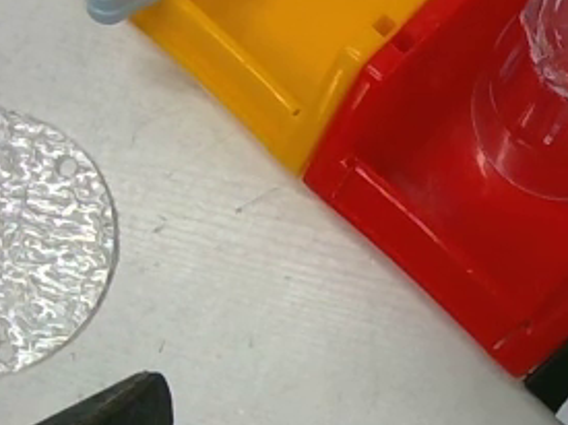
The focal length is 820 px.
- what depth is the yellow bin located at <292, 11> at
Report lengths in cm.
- About 38.6 cm.
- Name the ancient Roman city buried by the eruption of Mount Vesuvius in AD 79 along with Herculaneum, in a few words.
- The city of Pompeii
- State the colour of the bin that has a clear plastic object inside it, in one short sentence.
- The bin is red.
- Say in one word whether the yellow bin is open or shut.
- Open
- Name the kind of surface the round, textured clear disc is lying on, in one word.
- Table
